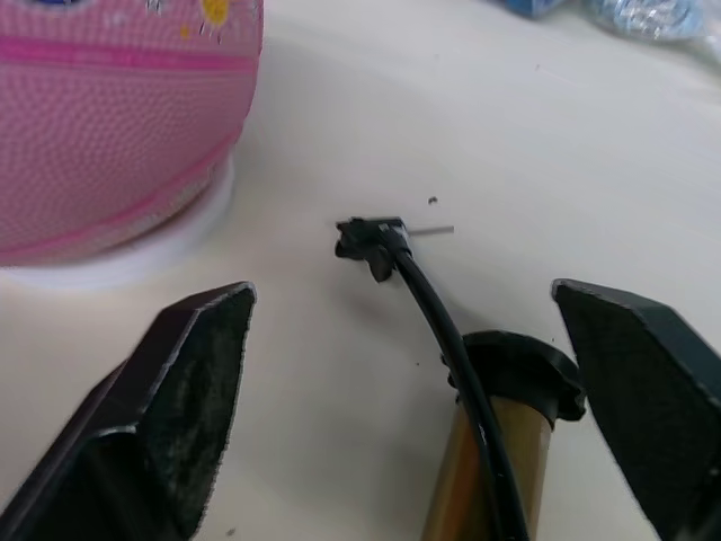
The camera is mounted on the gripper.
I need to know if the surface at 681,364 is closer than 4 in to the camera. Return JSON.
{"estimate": true}
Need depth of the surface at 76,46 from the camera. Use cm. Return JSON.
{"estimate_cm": 9.9}
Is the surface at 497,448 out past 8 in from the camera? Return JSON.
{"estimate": false}
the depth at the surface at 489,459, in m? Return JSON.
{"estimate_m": 0.114}
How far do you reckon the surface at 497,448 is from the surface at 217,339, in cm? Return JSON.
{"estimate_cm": 7.9}
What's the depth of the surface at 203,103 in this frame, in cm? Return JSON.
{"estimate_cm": 13.2}
